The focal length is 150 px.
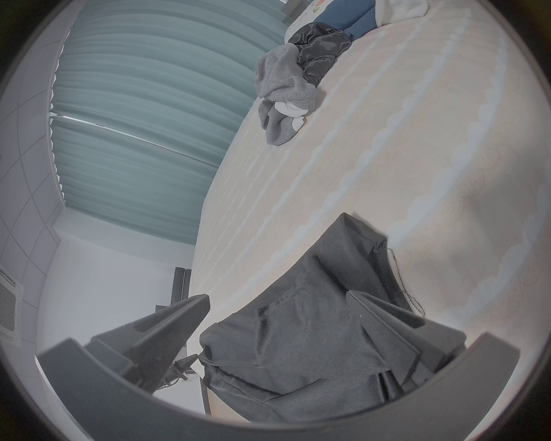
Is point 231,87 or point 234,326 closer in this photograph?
point 234,326

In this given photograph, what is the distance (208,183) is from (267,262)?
1724 millimetres

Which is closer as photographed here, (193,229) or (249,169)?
(249,169)

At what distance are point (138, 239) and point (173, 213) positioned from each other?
0.81m

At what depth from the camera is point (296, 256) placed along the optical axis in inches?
7.36

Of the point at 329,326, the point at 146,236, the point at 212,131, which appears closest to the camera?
the point at 329,326

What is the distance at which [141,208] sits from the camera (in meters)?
1.65

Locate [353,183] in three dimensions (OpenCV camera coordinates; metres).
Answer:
(0.083, -0.039, 0.145)

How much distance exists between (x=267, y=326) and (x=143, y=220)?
8.371 feet

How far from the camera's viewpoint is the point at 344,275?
0.12m

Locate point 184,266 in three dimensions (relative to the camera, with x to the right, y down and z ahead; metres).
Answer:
(-1.497, 0.764, 2.190)

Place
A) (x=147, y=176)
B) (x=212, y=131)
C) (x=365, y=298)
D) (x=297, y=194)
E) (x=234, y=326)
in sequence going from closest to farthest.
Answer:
1. (x=365, y=298)
2. (x=297, y=194)
3. (x=234, y=326)
4. (x=212, y=131)
5. (x=147, y=176)

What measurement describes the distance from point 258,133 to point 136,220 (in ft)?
7.87

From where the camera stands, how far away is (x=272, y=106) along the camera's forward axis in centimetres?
32.6

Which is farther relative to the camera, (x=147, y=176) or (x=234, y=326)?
(x=147, y=176)

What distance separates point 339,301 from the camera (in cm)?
11.3

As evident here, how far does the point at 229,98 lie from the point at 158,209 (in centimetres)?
168.1

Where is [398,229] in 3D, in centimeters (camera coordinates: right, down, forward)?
(9.9, 0.7, 10.0)

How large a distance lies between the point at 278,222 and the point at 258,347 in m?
0.19

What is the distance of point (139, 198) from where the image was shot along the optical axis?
1548 mm

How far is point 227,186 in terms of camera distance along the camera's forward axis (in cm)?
65.8

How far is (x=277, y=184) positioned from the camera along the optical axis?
0.901 feet

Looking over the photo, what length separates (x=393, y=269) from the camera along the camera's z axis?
96 millimetres
